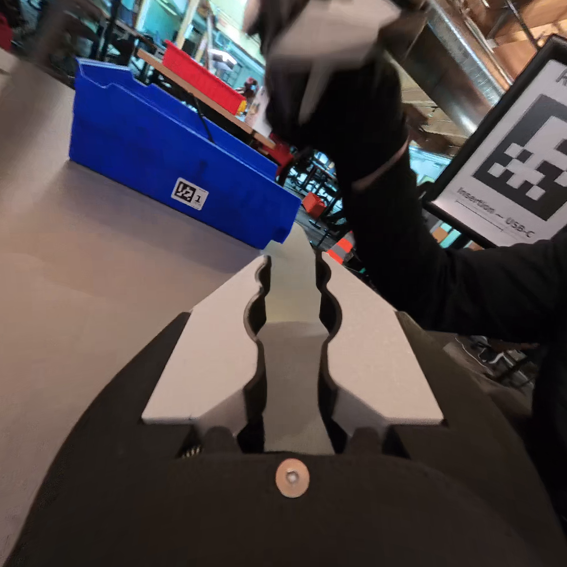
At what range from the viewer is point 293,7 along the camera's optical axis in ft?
0.371

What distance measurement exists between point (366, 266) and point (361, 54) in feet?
0.822

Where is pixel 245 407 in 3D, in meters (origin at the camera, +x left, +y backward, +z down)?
(0.009, -0.070, 0.031)

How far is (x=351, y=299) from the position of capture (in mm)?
99

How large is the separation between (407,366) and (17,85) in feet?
2.047

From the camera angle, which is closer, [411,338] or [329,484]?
[329,484]

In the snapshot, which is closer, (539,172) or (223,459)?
(223,459)

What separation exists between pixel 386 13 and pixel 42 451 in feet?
0.872

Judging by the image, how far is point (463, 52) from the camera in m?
3.146

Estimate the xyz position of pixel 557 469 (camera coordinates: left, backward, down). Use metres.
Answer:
(-0.278, -0.266, 0.188)

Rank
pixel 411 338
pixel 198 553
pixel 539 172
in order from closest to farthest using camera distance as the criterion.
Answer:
pixel 198 553
pixel 411 338
pixel 539 172

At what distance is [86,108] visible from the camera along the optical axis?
12.04 inches

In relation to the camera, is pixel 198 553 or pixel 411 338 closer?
pixel 198 553

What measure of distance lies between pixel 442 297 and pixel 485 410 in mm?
342

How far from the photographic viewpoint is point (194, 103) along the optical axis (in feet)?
4.896

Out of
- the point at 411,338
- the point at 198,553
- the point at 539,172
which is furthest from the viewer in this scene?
the point at 539,172

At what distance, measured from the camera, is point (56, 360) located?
0.520 feet

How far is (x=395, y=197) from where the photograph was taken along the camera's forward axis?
0.285 metres

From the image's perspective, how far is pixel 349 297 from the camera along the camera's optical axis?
0.100 metres

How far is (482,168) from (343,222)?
4276mm

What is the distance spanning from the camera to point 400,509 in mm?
44

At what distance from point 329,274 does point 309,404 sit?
16.6 centimetres

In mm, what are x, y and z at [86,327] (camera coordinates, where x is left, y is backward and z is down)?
(125, -184, 29)
